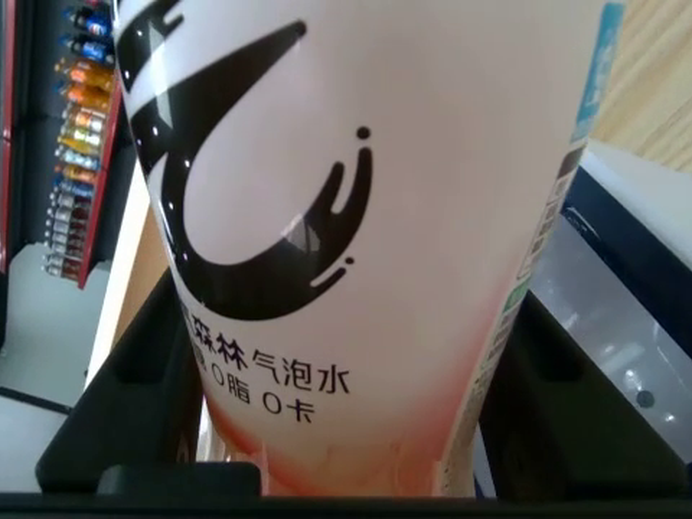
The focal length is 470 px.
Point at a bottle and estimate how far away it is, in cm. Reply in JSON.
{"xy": [80, 94], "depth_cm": 192.5}
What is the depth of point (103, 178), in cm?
204.6
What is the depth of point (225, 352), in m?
0.073
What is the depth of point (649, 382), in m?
0.101
